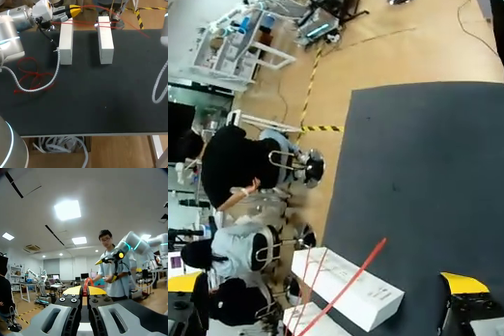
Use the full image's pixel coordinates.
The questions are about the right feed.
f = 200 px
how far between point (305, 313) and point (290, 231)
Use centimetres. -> I get 166.5 centimetres.
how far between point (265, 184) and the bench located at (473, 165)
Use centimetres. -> I get 140.1 centimetres.
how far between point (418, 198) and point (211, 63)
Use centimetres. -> I get 456.4 centimetres.
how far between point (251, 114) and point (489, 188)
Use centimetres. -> I get 397.7 centimetres.
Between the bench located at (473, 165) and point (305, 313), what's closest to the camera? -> It's the bench located at (473, 165).
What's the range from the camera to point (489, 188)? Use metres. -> Somewhere near 0.296 metres.
